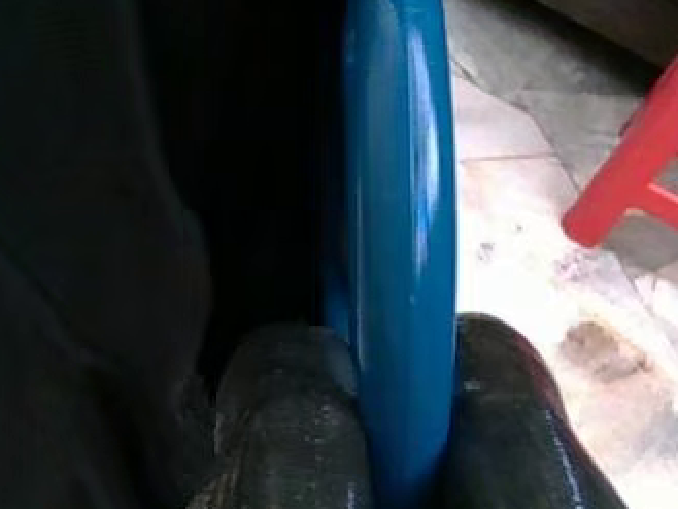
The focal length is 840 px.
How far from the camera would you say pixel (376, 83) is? Somewhere near 7.8 cm.
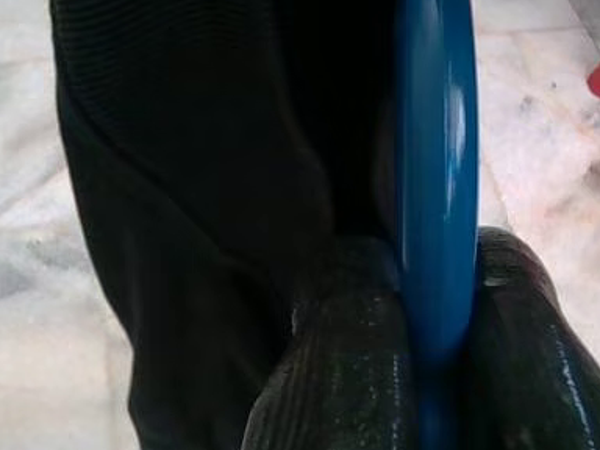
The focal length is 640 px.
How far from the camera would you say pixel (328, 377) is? Somewhere near 6.0 cm.
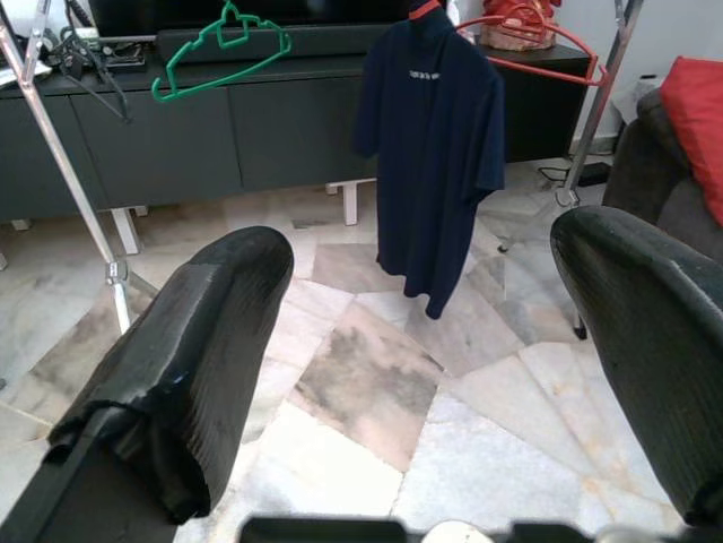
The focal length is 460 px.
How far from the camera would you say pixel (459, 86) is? Somewhere near 81.6 cm.
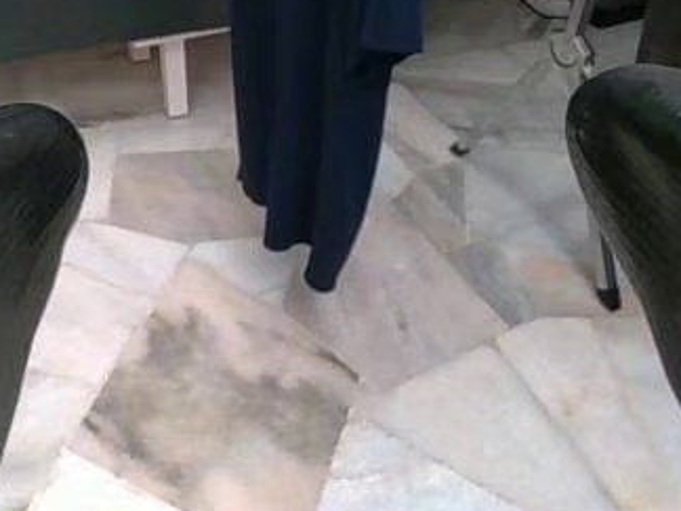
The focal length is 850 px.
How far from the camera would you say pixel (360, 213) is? Somewhere near 105.2 cm.
